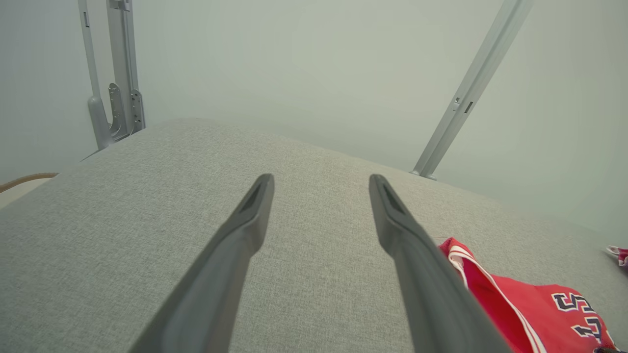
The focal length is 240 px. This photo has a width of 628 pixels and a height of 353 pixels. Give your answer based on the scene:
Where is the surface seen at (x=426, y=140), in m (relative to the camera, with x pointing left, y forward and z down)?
(-0.356, 0.754, -0.085)

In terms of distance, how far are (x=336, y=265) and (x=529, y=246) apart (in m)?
0.336

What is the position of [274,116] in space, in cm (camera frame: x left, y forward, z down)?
(12.5, 77.2, -16.7)

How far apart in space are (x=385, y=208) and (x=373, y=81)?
2.208 ft

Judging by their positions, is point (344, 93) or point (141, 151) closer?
point (141, 151)

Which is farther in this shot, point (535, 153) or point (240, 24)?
point (535, 153)

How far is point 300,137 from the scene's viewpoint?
79.4 centimetres

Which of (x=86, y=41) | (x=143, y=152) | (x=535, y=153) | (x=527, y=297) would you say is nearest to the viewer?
(x=527, y=297)

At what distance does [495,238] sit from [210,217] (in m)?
0.406

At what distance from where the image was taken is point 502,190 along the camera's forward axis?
807 mm

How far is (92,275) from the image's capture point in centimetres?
19.0

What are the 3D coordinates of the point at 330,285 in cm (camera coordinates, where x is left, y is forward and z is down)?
(-1.6, 23.0, 11.4)

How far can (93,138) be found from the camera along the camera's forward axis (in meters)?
0.690

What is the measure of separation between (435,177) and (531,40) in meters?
0.450

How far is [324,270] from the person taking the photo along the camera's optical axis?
0.793 feet

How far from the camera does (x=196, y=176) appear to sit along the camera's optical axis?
0.315m

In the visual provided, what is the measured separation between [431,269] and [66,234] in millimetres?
304

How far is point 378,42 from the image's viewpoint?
2.080 feet

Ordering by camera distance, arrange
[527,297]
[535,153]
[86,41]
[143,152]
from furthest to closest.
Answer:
[535,153], [86,41], [143,152], [527,297]

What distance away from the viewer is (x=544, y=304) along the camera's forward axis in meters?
0.240

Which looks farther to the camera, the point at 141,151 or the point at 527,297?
the point at 141,151

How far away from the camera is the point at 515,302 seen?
0.231 metres

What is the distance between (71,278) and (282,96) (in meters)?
0.643
